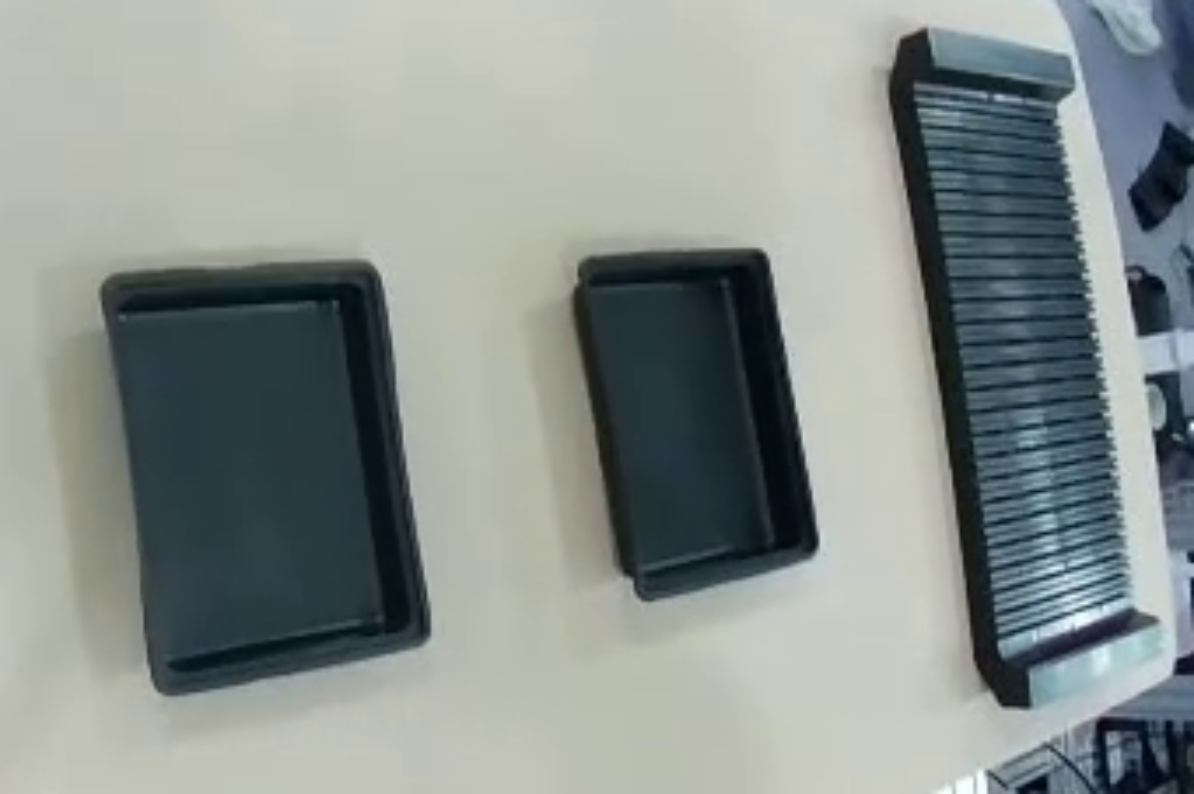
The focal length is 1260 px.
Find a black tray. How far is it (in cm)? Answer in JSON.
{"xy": [253, 372], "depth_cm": 59.9}
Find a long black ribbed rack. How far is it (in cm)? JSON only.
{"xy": [1055, 617], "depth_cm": 86.1}
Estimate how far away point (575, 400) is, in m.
0.693
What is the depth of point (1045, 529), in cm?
86.1
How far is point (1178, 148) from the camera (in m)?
2.505
